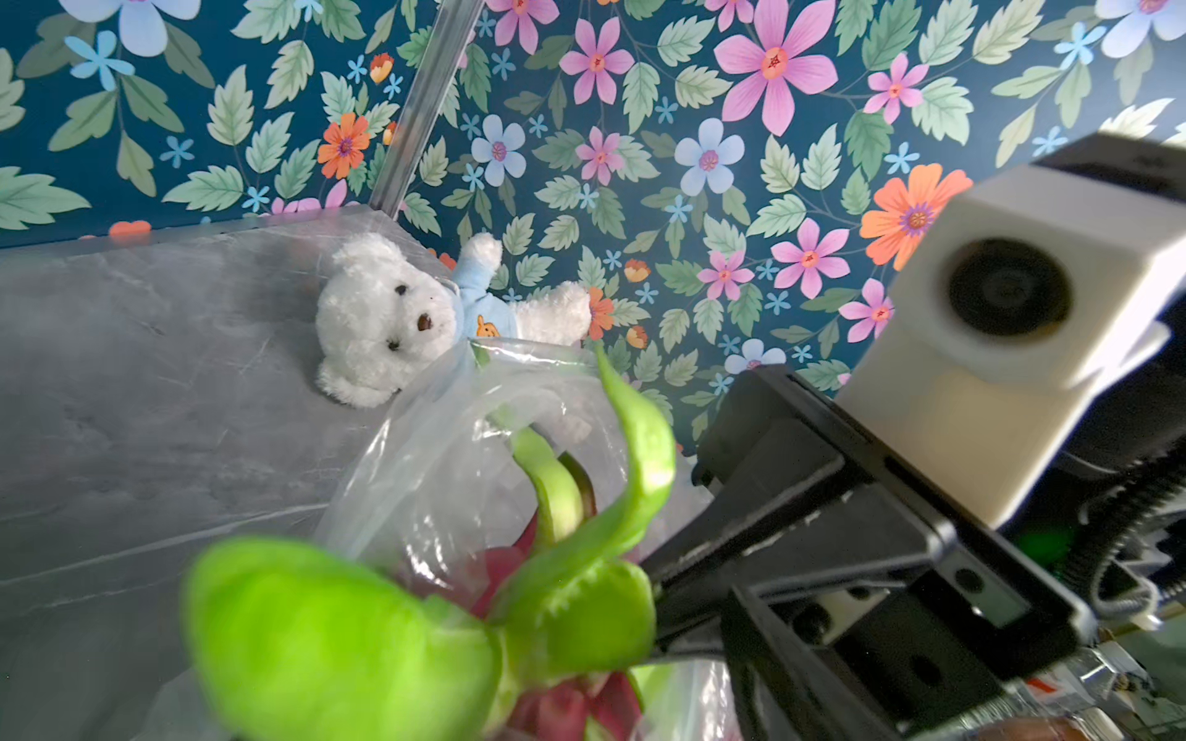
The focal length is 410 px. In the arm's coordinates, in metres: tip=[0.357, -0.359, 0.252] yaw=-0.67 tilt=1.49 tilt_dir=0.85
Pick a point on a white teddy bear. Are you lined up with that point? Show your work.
White teddy bear: at (384, 322)
Where the gripper would land if it went straight down: below the picture
Gap right in the picture ≈ -0.105 m
Gap up in the picture ≈ 0.271 m
Picture right, in the arm's axes = (cos(yaw), sin(yaw)) = (cos(-0.67), sin(-0.67)) = (0.784, -0.621)
Picture up, in the arm's axes = (-sin(yaw), cos(yaw)) = (0.621, 0.784)
Move = gap right × picture right + gap up × picture up = -0.105 × (0.784, -0.621) + 0.271 × (0.621, 0.784) = (0.086, 0.278) m
Goal = tip + move = (0.357, -0.359) + (0.086, 0.278) = (0.443, -0.081) m
Length of the move = √(0.086² + 0.278²) = 0.291 m
Lined up (within 0.02 m)? 0.291 ≥ 0.02, so no
